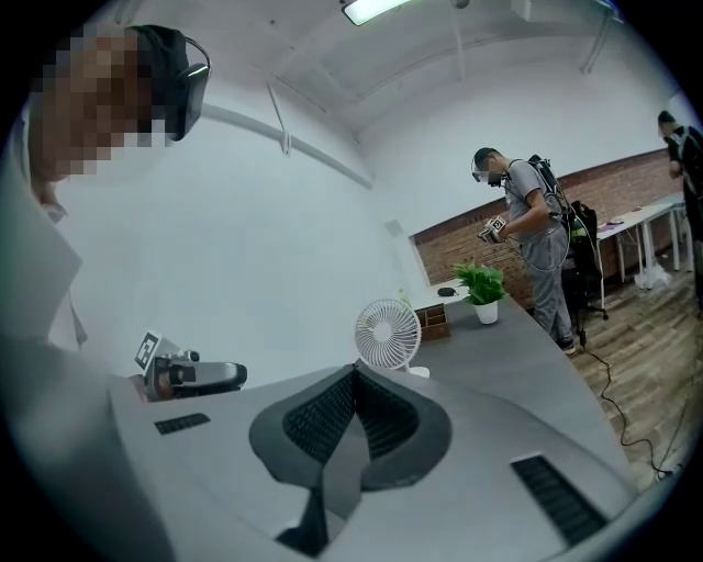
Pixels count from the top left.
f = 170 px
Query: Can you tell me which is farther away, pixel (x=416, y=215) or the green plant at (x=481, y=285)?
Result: pixel (x=416, y=215)
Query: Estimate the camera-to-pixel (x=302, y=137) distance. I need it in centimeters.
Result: 95.3
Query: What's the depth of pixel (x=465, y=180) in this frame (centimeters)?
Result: 167.2
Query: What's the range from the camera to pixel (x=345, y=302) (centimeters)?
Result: 86.9
